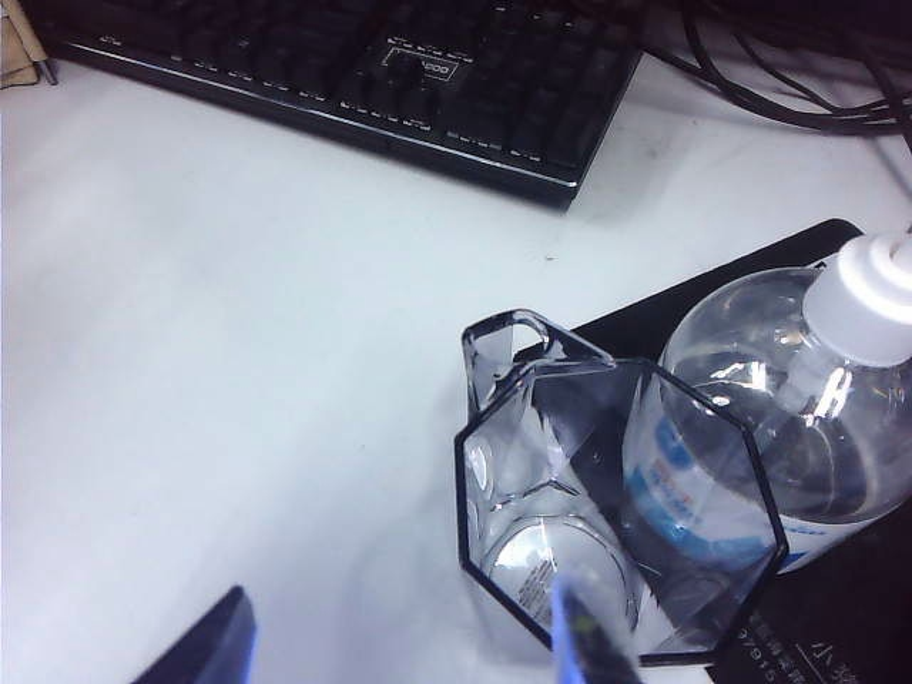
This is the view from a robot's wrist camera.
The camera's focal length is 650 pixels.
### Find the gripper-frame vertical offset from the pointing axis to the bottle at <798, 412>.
Down 3.3 cm

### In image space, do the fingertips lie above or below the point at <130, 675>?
Above

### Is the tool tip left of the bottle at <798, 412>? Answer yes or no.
Yes

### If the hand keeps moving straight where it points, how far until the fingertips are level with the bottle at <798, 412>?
8.7 cm

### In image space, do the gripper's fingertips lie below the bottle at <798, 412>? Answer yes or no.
Yes

